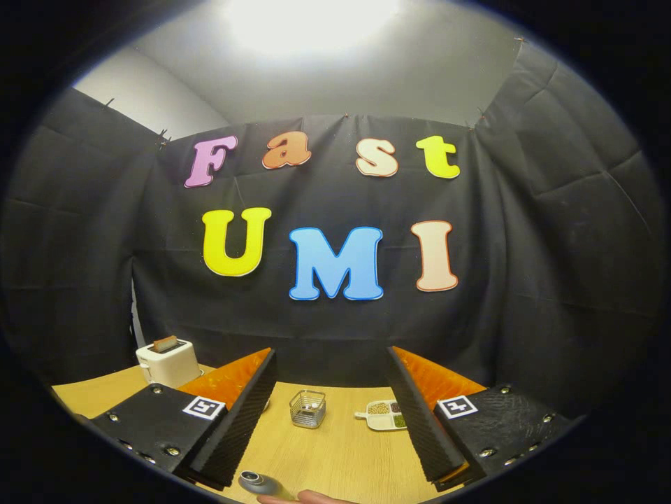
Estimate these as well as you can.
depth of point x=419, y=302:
75 cm
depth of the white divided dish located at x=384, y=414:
45 cm
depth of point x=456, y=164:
85 cm
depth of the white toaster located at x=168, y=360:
48 cm
